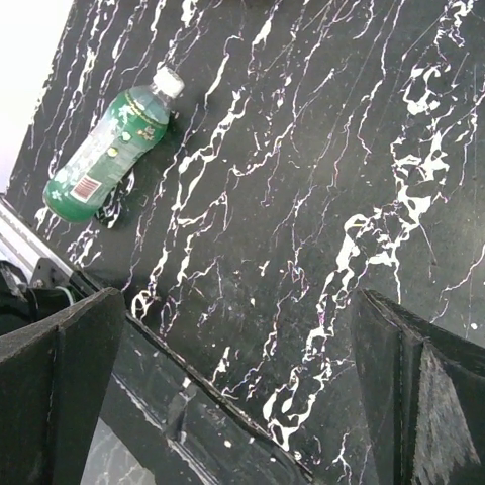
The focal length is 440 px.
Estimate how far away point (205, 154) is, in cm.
47.8
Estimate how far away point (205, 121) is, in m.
0.483
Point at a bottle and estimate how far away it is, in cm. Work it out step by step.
Pixel: (125, 133)
Opposite edges: (58, 215), (175, 72)
Apparent span = sqrt((175 - 58)**2 + (215 - 72)**2) = 185 px
Actual span ~ 21.7 cm
Depth = focal length * actual span / apparent span = 440 * 21.7 / 185 = 51.6 cm
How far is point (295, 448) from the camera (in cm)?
38.2
